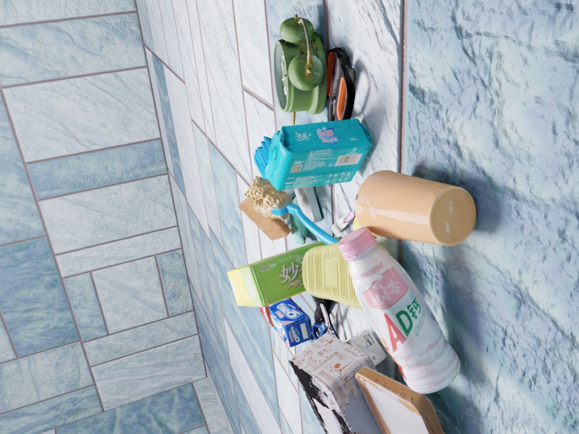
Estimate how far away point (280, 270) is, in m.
0.92
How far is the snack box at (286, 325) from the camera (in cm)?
124.1
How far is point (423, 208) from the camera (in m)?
0.55
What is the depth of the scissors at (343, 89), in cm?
79.5
